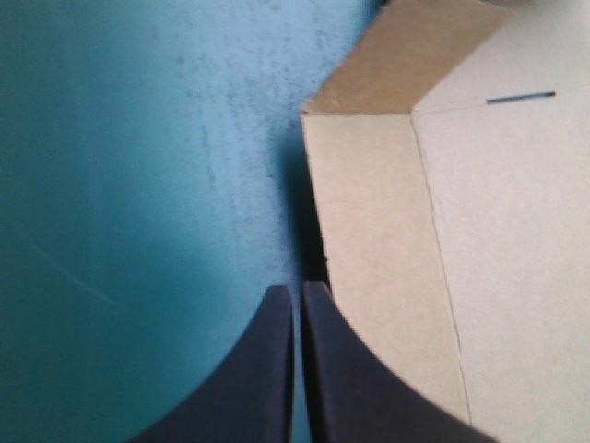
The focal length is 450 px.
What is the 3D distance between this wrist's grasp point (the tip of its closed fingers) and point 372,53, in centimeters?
15.1

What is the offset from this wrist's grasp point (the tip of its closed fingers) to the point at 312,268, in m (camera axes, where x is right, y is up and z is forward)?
(0.012, -0.012, 0.168)

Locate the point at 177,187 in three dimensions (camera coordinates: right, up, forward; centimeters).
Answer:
(-6.8, 0.7, 27.3)

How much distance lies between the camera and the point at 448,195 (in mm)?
314

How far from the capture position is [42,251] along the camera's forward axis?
0.830 feet

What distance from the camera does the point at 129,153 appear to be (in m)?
0.268

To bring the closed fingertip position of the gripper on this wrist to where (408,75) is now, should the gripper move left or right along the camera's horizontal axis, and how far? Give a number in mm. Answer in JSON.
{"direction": "right", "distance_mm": 65}

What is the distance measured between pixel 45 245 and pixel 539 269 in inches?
12.62

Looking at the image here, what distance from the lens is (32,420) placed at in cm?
24.4

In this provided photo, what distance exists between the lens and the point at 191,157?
0.276 m

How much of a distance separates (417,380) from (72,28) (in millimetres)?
302

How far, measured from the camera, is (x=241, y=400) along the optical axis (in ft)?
0.227

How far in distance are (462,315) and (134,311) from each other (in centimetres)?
21.1

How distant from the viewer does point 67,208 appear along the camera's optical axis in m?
0.258

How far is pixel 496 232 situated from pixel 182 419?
30.1cm

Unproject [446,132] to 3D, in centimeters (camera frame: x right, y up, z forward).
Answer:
(10.7, 4.6, 31.7)

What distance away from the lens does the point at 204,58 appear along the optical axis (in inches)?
11.15

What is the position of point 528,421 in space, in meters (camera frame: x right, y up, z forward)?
(0.162, -0.152, 0.315)

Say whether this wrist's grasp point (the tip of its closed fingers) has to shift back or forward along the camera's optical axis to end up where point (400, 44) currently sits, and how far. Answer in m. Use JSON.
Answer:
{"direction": "forward", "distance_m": 0.105}

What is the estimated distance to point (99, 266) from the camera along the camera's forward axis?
25.9 cm

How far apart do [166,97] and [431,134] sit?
17.7 cm

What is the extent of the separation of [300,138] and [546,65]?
197 mm
